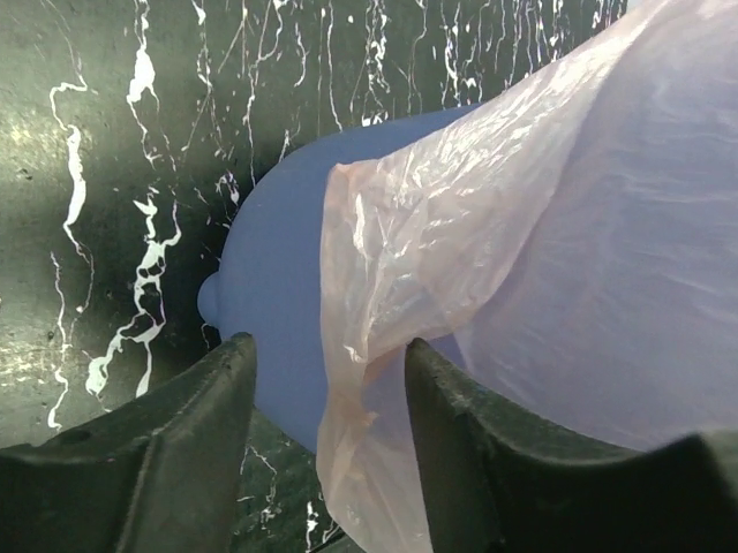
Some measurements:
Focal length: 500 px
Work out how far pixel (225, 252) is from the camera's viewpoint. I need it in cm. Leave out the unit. 29.3
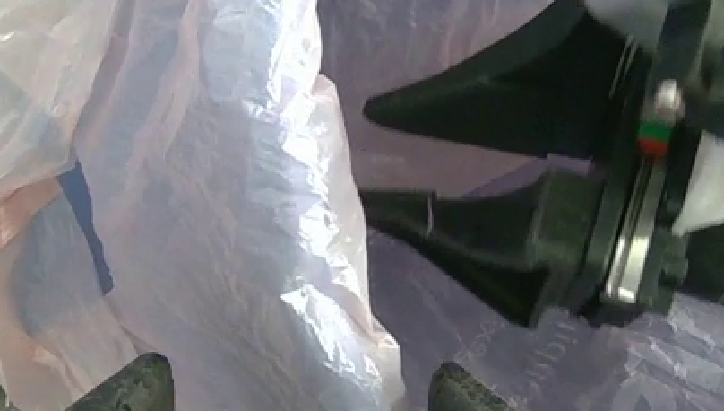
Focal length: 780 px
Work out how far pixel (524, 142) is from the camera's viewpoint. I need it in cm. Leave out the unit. 25.2
